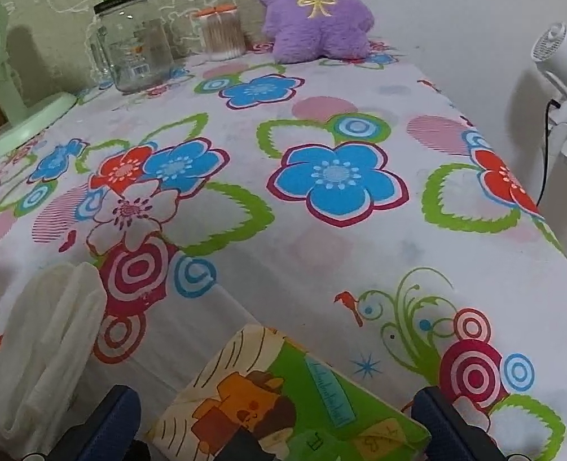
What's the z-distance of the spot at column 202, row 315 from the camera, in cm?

approx. 14.4cm

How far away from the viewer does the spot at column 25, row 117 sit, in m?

approx. 0.428m

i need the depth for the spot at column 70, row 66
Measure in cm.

approx. 49.1cm

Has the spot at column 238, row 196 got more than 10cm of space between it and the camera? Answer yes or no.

yes

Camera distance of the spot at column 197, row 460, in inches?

approx. 3.3in

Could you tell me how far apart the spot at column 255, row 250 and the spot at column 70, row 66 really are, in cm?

approx. 57.9cm

